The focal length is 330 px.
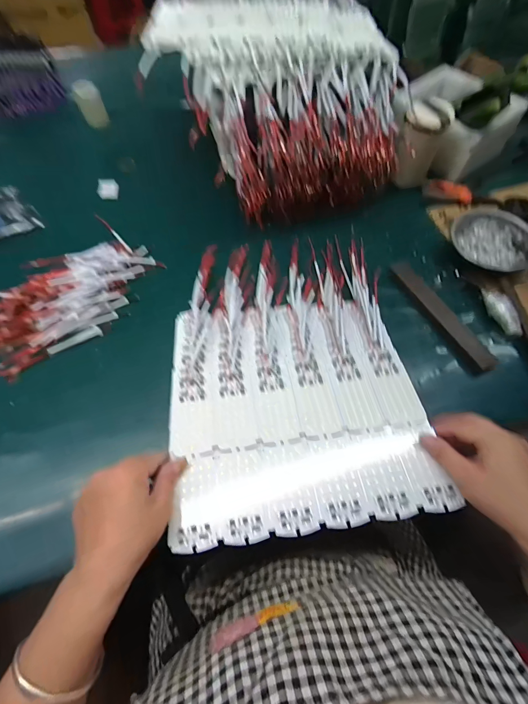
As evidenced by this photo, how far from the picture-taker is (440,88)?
662mm

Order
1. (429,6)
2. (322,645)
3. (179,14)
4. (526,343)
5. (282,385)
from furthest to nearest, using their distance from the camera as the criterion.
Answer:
1. (429,6)
2. (179,14)
3. (526,343)
4. (282,385)
5. (322,645)

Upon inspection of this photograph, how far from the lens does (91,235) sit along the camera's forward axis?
0.65 m

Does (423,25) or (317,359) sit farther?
(423,25)

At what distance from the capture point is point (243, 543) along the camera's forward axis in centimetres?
31.1

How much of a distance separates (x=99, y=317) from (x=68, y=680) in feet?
1.32

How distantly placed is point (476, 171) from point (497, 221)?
164 millimetres

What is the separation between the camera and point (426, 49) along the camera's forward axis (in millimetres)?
702

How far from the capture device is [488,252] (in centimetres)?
54.9

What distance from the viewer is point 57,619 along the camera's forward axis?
248mm

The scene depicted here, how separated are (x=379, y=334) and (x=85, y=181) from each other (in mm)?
654

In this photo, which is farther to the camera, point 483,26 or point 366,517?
point 483,26

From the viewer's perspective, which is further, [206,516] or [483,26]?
[483,26]

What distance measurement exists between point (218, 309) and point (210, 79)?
33.4 centimetres

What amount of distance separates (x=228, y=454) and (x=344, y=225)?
45.8 cm

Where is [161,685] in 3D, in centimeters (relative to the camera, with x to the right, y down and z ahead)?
(-7.4, 24.0, 23.5)

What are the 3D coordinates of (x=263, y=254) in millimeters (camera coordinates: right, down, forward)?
(0, -164, 546)

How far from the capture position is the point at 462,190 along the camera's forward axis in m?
0.60

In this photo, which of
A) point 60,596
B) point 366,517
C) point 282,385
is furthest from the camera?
point 282,385

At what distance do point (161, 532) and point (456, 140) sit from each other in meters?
0.72

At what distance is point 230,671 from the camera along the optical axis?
219mm

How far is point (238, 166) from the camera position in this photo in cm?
53.6

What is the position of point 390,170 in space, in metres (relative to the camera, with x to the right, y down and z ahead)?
(0.226, -0.325, 0.582)
